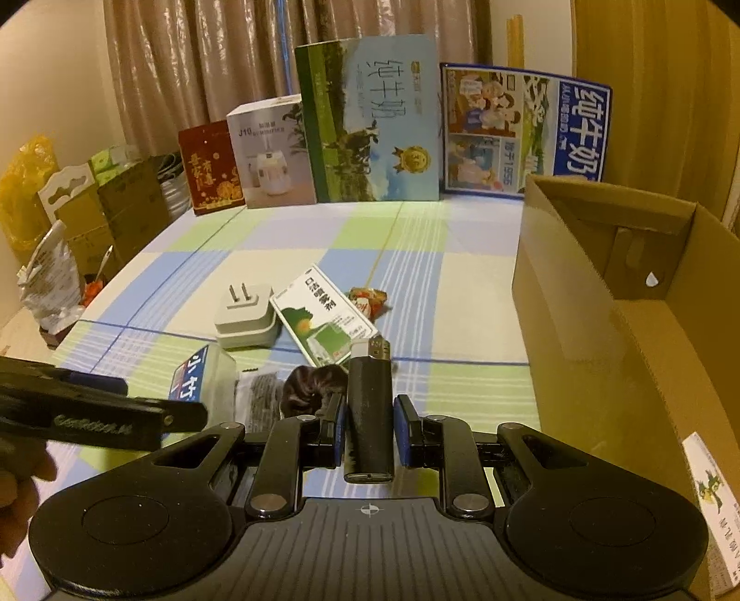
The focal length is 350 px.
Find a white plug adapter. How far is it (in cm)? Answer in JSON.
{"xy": [245, 320], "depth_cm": 29.7}
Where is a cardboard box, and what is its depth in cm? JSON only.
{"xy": [628, 280], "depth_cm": 29.0}
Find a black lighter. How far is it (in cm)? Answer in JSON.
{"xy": [368, 457], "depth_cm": 12.0}
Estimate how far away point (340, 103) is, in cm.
42.8
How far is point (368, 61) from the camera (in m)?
0.380
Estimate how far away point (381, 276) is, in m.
0.376
